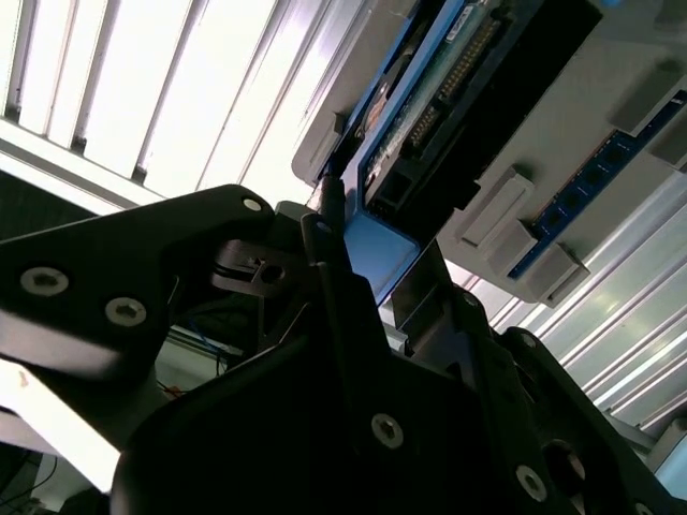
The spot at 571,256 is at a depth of 28.0 cm.
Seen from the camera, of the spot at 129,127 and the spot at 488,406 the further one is the spot at 129,127.
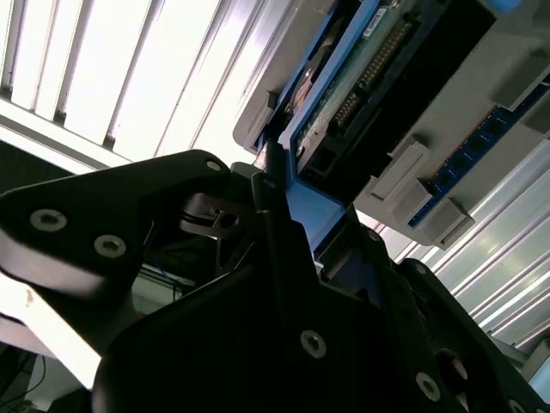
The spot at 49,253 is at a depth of 6.1 cm.
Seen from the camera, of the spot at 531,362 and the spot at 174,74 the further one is the spot at 531,362.
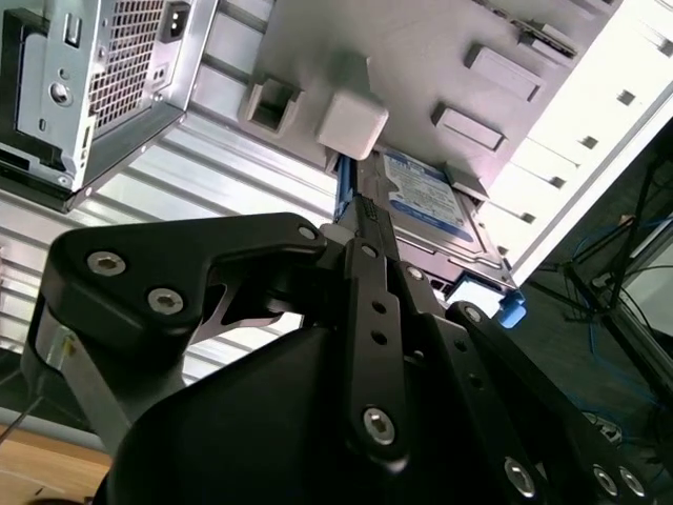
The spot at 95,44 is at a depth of 15.8 cm.
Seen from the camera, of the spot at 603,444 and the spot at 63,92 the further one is the spot at 63,92.
